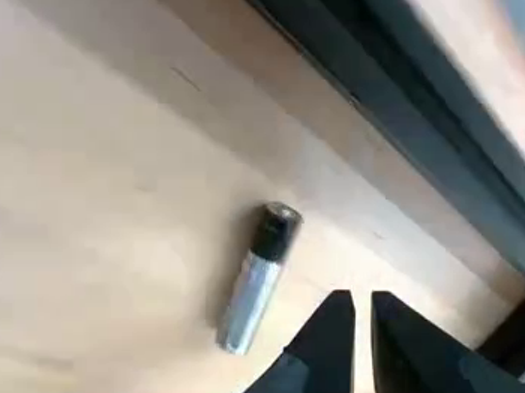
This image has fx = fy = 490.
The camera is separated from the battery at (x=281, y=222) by 0.13 m.
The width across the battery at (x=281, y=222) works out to 0.01 m.
